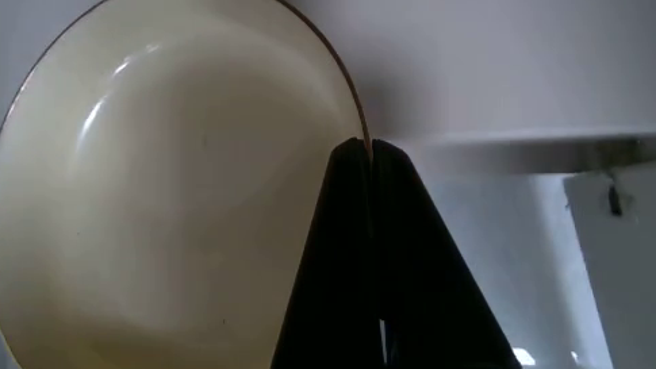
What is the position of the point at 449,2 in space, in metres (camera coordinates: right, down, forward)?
(0.062, -0.094, 0.222)

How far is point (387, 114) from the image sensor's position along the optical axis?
8.89 inches

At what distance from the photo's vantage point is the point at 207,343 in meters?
0.179

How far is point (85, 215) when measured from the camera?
7.35 inches

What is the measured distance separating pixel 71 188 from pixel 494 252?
0.523 m

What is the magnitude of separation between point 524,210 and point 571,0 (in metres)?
0.405

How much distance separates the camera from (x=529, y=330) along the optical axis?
588mm

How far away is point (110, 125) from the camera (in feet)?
0.619

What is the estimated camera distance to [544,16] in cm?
21.3

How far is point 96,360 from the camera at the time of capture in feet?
0.566

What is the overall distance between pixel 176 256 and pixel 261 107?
0.232 ft

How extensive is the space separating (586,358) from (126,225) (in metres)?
0.609

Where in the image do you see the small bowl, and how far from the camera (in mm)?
(161, 195), 186 mm

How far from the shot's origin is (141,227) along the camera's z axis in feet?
0.612

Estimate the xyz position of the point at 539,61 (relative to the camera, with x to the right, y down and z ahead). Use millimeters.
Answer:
(103, -61, 212)
